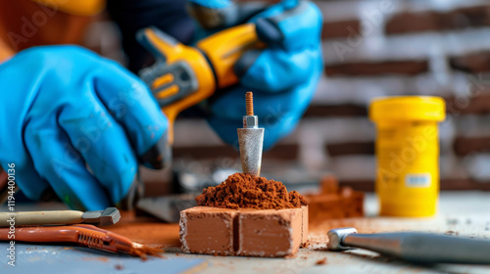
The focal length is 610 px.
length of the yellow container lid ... 7.0 centimetres
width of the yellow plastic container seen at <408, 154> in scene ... 5.8 centimetres
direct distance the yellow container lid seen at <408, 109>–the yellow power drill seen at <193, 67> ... 20.3 centimetres
